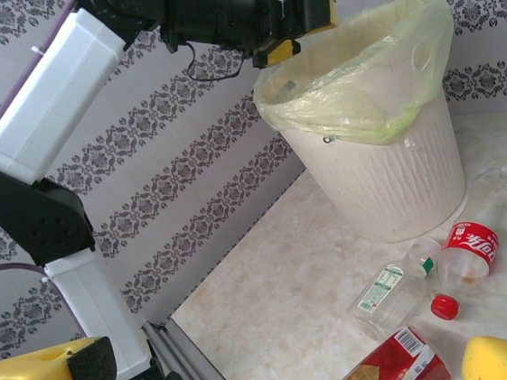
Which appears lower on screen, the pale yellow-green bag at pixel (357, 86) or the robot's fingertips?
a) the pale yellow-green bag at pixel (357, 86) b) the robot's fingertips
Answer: b
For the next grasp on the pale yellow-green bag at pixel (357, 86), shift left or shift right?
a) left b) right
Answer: b
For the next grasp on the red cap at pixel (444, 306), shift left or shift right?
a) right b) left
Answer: a
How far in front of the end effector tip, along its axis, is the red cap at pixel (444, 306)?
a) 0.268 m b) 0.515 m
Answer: a
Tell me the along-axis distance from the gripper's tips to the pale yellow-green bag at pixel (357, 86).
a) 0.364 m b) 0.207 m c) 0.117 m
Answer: a
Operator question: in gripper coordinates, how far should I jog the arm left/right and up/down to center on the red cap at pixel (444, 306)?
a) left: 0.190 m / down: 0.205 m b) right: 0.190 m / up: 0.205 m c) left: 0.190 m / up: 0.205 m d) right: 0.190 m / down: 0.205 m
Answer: d
